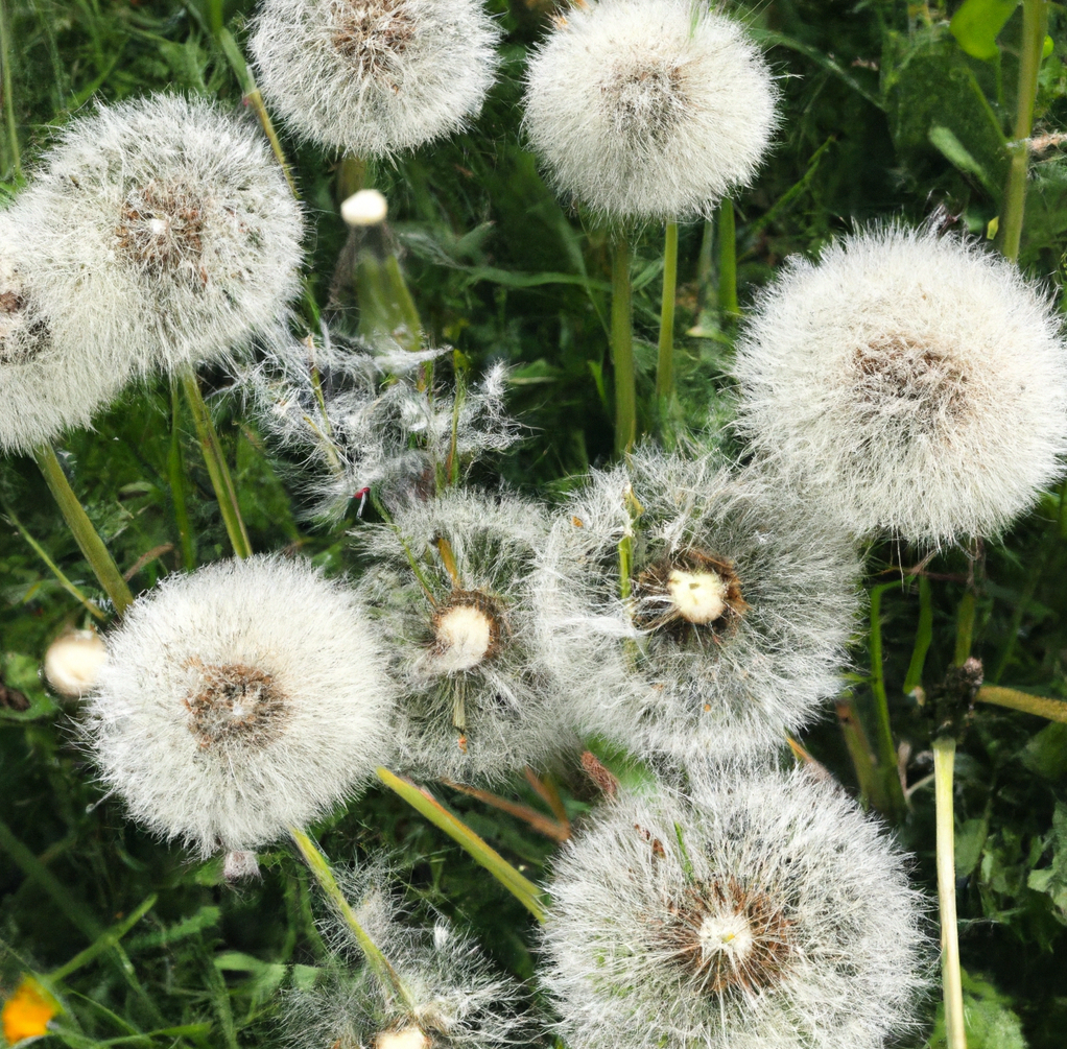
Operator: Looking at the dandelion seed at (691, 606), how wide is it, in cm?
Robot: 5 cm.
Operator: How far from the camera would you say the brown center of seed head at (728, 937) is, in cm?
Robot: 21 cm.
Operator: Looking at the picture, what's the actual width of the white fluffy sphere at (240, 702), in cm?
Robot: 4 cm.
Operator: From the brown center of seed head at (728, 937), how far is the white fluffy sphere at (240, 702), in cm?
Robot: 7 cm.
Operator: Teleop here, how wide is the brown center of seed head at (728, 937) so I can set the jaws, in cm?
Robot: 2 cm.
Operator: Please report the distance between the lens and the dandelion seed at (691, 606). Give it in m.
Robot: 0.22 m.
